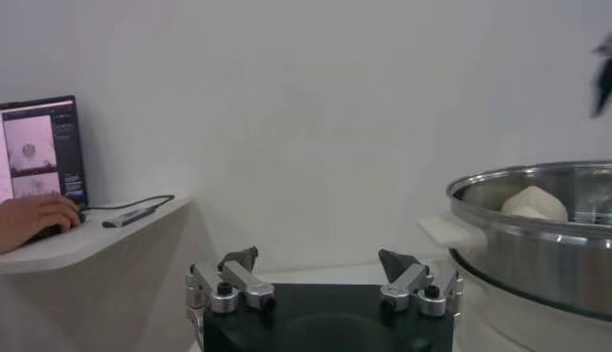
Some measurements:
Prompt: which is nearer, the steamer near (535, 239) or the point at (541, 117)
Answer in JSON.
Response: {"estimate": "steamer near (535, 239)"}

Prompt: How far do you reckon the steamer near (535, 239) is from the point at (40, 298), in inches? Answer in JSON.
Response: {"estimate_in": 43.2}

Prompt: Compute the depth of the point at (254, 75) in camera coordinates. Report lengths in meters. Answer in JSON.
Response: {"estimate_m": 0.685}

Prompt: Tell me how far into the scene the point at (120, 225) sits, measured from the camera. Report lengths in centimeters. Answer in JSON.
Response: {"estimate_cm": 49.6}

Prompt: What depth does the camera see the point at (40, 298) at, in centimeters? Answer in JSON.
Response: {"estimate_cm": 82.7}

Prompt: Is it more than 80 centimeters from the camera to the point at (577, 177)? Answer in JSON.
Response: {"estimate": false}

